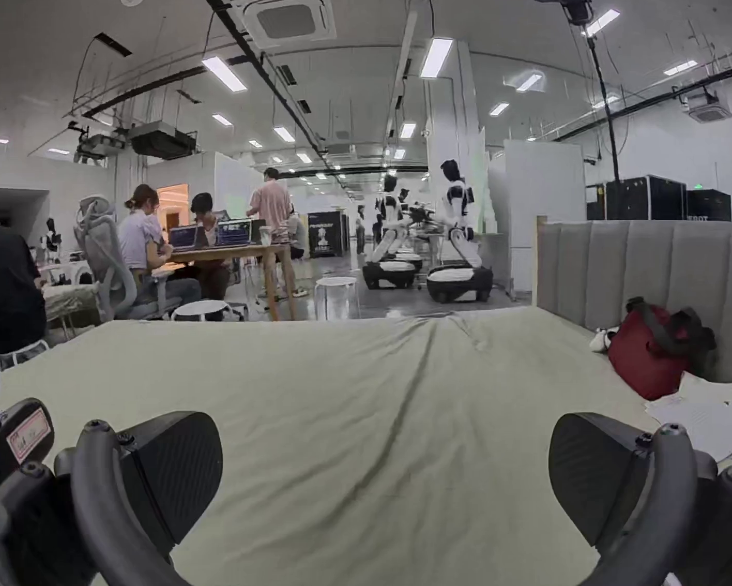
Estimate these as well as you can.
What's the z-distance of the spot at (545, 109) from the camera? (Unit: m) Number only.
5.59
Tell me the distance between the camera and the spot at (183, 198). (Unit: m) Number only.
5.96
I need to know if the spot at (480, 144) is closer than 5.5m to the camera. (yes/no)
Yes
What's the 3D distance the spot at (480, 144) to the spot at (183, 198)? (Unit: m) Number only.
6.47
What's the camera's distance to the spot at (623, 331)? (Unit: m) Number only.
0.51
From where this photo was taken, how far away is the spot at (382, 522)? (Unit: m) Number only.
0.29
I'd like to know which is nearer the camera: the spot at (400, 202) or the spot at (128, 258).
spot at (128, 258)
